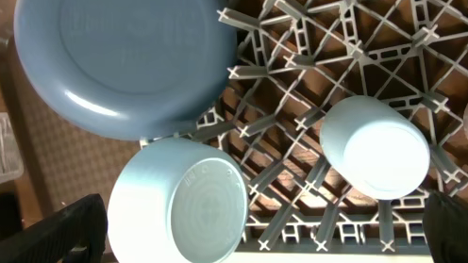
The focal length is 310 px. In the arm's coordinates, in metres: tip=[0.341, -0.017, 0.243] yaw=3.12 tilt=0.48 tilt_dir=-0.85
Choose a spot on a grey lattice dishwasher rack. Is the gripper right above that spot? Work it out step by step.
Grey lattice dishwasher rack: at (238, 116)
Going straight down, the gripper lands at: (332, 137)
Gap right in the image: about -0.124 m
Gap up in the image: about 0.000 m
Image right, in the arm's axes = (cos(yaw), sin(yaw)) = (cos(3.12), sin(3.12)) = (-1.000, 0.022)
Image up, in the arm's axes = (-sin(yaw), cos(yaw)) = (-0.022, -1.000)
Move = gap right * image right + gap up * image up = -0.124 * (-1.000, 0.022) + 0.000 * (-0.022, -1.000) = (0.124, -0.003) m
Goal = tip + move = (0.341, -0.017) + (0.124, -0.003) = (0.465, -0.020) m
Length of the move = sqrt(0.124^2 + (-0.003)^2) = 0.124 m
Lined up (within 0.02 m)? 0.124 >= 0.02, so no
